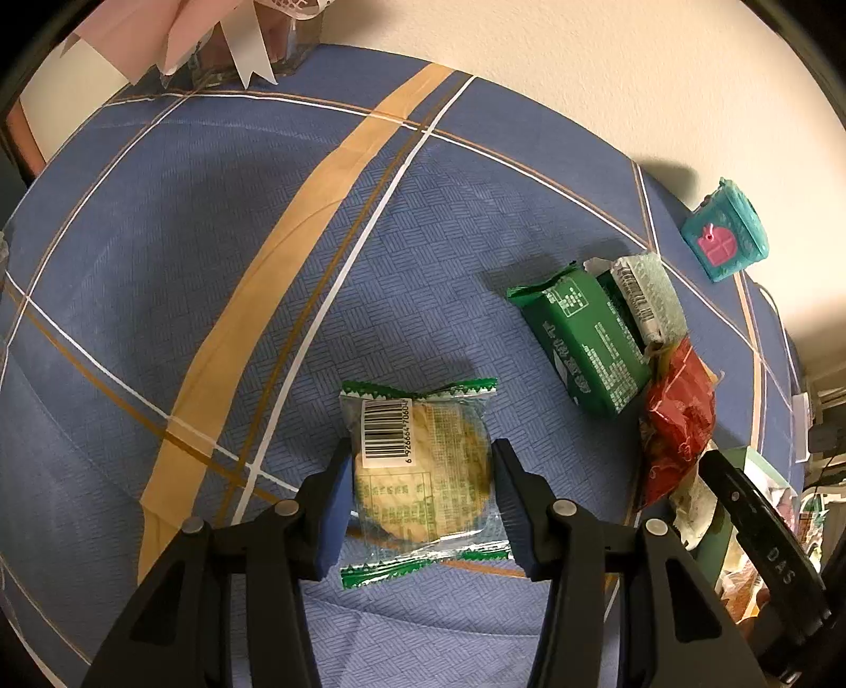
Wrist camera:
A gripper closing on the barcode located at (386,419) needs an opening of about sixteen millimetres.
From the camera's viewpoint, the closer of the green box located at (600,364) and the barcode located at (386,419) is the barcode.
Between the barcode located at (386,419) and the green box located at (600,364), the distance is ninety-eight millimetres.
